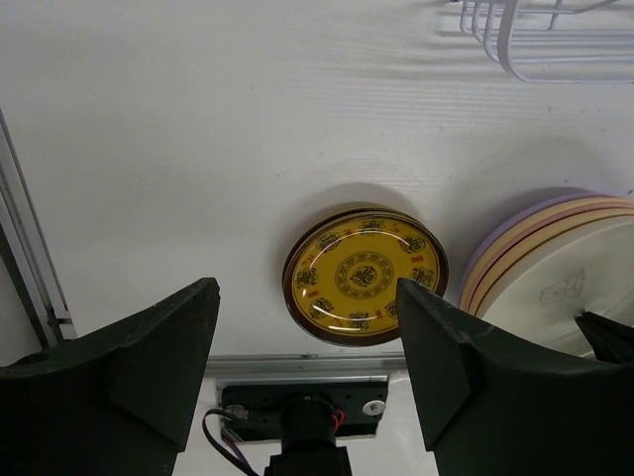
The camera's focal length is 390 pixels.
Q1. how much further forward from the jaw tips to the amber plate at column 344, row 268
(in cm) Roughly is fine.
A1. 12 centimeters

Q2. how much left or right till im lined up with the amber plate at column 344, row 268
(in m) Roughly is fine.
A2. 0.03 meters right

